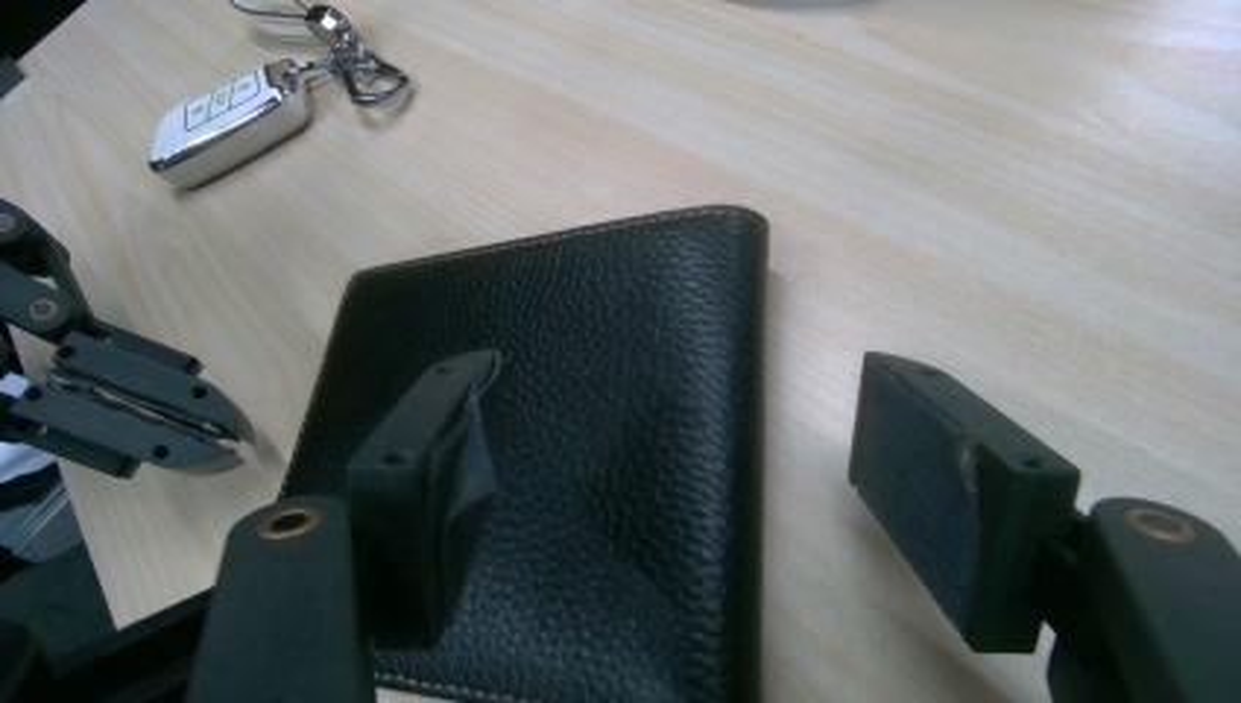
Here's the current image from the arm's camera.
> How far is the wallet from where the picture was taken?
Approx. 112 mm
> For the log: distance between the wallet at [610, 607] and the fob at [218, 130]?
Approx. 233 mm
